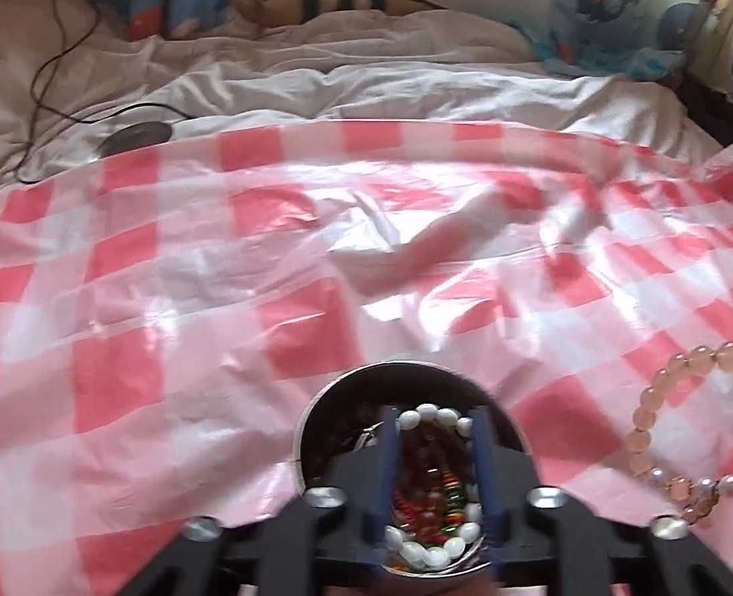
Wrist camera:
Q: Depth check: which is nearer the camera, the white duvet seen at (366, 88) or the spot at (468, 374)?
A: spot at (468, 374)
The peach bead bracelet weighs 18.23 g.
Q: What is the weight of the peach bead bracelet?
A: 18.23 g
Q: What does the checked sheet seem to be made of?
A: It seems to be made of thin, shiny plastic.
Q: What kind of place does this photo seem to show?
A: It seems to be a bed with rumpled pale bedding, partly covered by a checked sheet.
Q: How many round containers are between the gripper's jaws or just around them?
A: Just one
